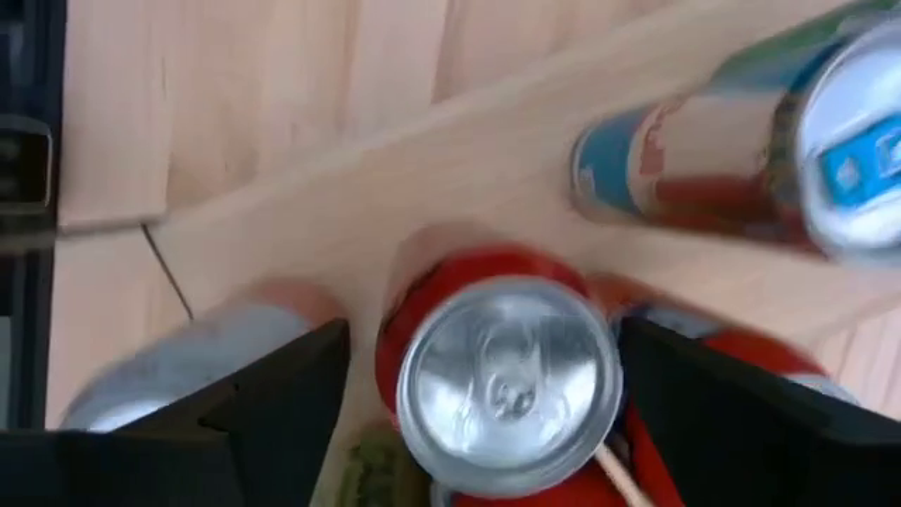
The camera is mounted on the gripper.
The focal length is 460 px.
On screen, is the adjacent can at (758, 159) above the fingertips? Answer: Yes.
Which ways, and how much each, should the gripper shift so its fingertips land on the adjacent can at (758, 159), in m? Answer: 0.059 meters right, 0.040 meters up and 0.007 meters forward in the hand's frame.
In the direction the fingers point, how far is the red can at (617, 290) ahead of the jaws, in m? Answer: Roughly 0.096 meters ahead of the tips.
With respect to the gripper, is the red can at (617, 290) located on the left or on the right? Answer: Right, judging by the image.
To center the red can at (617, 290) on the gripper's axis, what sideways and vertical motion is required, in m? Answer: To line the gripper up with the red can at (617, 290) in its own frame, it should move 0.068 meters right and 0.033 meters down.
